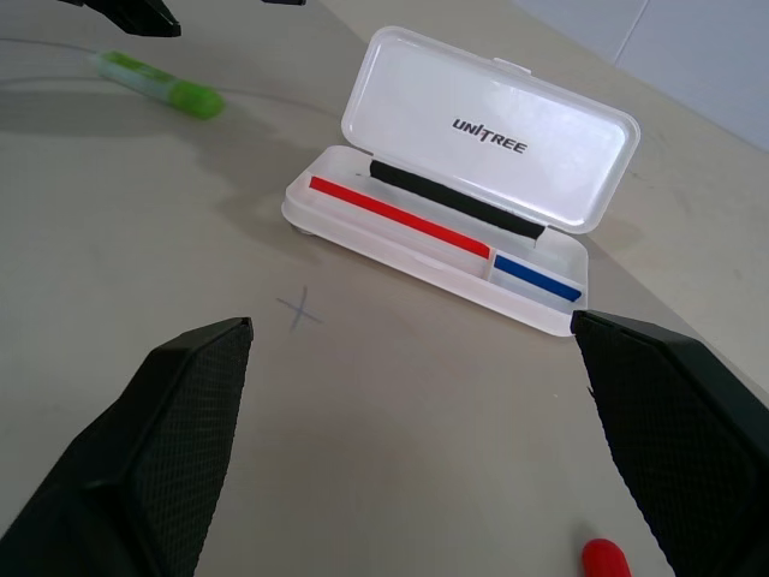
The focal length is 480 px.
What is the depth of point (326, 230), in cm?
28.6
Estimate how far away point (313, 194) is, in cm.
30.2
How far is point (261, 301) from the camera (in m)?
0.263
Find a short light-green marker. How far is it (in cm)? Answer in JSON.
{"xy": [162, 87], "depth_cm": 36.6}
